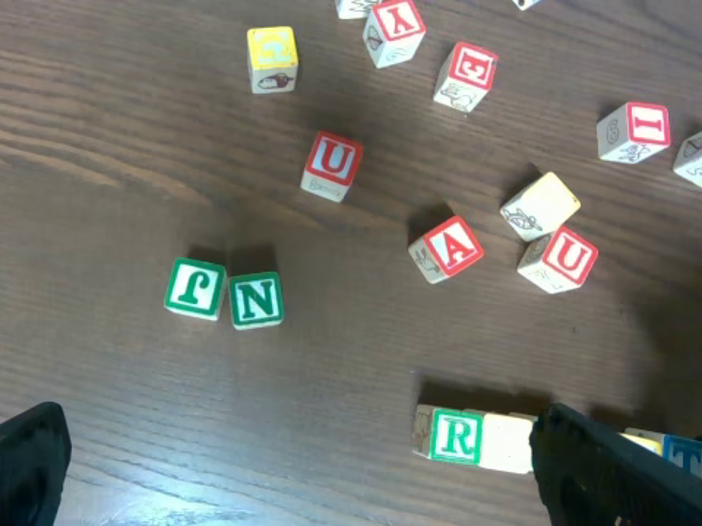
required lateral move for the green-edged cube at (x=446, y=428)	right
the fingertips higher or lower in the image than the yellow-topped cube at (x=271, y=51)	lower
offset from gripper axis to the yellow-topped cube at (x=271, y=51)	1.5 cm to the left; 6.0 cm up
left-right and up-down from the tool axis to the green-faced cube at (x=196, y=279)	5.6 cm to the left; 5.6 cm down
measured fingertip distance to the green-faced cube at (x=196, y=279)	18.8 cm
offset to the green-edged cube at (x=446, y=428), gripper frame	8.7 cm to the right; 13.1 cm down; 13.0 cm forward
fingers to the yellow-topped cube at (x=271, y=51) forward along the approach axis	26.4 cm
